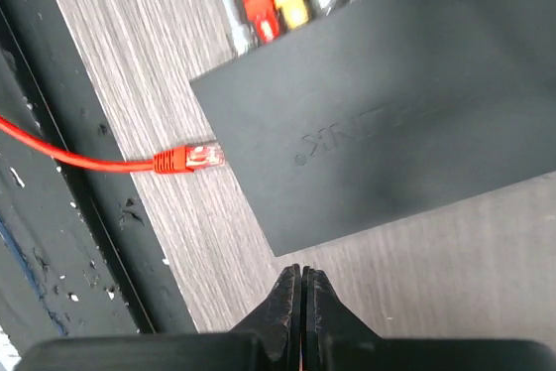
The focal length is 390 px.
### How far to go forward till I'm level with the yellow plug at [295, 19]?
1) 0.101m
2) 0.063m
1

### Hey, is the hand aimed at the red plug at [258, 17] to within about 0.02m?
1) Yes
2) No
2

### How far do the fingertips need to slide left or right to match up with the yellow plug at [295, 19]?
0.006m to the left

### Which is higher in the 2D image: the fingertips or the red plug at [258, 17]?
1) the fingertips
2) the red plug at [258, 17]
2

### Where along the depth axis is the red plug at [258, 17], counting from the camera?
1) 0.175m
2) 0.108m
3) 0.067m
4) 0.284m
1

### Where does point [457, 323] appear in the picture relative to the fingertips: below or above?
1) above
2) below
2

